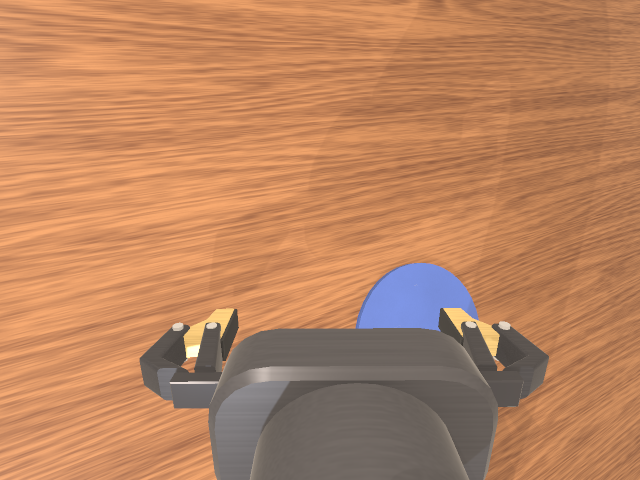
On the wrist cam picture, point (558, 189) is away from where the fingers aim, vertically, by 1.5 inches up.
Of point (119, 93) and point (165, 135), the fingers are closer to point (165, 135).
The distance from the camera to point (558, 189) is 12.2 inches.
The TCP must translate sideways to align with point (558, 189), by 8.0 inches to the right.
